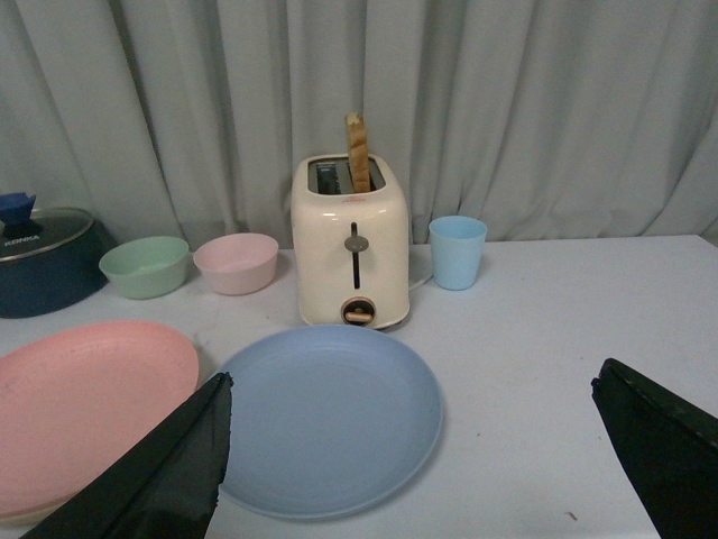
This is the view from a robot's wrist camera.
If you measured straight from the blue plate @ column 328, row 417 to the pink plate @ column 83, row 404 with a ruler, what would you get? Roughly is fine. Reply in plain English.
Answer:
Straight-line distance, the blue plate @ column 328, row 417 to the pink plate @ column 83, row 404: 25 centimetres.
Now determine: the blue plate @ column 328, row 417 or the point at column 643, row 352, which is farther from the camera? Answer in a sentence.
Answer:
Ranking the blue plate @ column 328, row 417 and the point at column 643, row 352 by depth, the farther comes out as the point at column 643, row 352.
Which is the closer of the two, the pink plate @ column 83, row 404 or the point at column 524, row 484? Answer in a sentence.
Answer:
Comparing the pink plate @ column 83, row 404 and the point at column 524, row 484, the smaller distance from the camera belongs to the point at column 524, row 484.
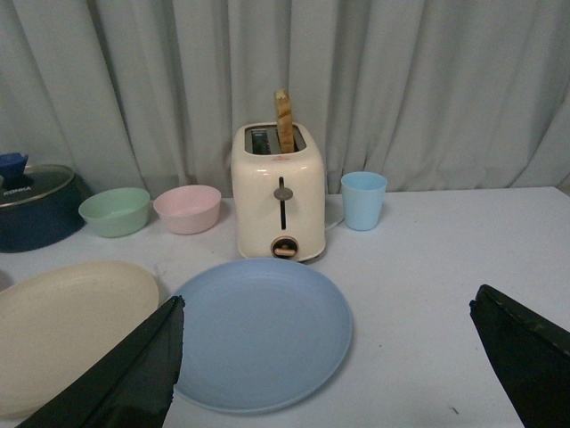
If you measured straight from the blue plate @ column 259, row 331 to the beige plate @ column 62, row 325 with a ruler, what would you get? Roughly is fine. Reply in plain English.
Answer:
Straight-line distance, the blue plate @ column 259, row 331 to the beige plate @ column 62, row 325: 25 centimetres.
Now determine: the point at column 195, row 244 or the point at column 283, row 327, which is farther from the camera? Answer in a sentence.
Answer:
Ranking the point at column 195, row 244 and the point at column 283, row 327 by depth, the farther comes out as the point at column 195, row 244.
Which is the closer of the two, the point at column 215, row 175 or the point at column 192, row 289? Answer in a sentence.
Answer:
Comparing the point at column 215, row 175 and the point at column 192, row 289, the smaller distance from the camera belongs to the point at column 192, row 289.
